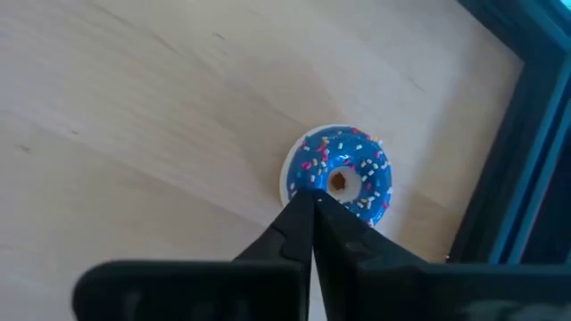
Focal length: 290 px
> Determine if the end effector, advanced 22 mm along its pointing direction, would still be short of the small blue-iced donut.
Nope.
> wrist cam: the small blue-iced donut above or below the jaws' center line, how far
According to the wrist camera, the small blue-iced donut sits relative to the claw's center line at 14 mm up.
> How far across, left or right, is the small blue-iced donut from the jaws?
The horizontal offset in the image from the tool tip to the small blue-iced donut is 9 mm right.
